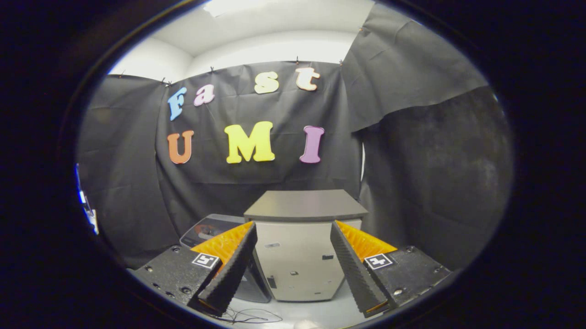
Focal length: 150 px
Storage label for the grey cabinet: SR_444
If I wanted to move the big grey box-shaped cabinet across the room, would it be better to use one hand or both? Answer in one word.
Both
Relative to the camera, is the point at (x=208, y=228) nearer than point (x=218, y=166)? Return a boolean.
true
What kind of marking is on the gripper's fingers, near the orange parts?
Black and white square markers
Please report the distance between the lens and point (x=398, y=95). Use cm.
42.2
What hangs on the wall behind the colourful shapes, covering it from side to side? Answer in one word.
Curtain
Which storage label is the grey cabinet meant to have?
SR_444
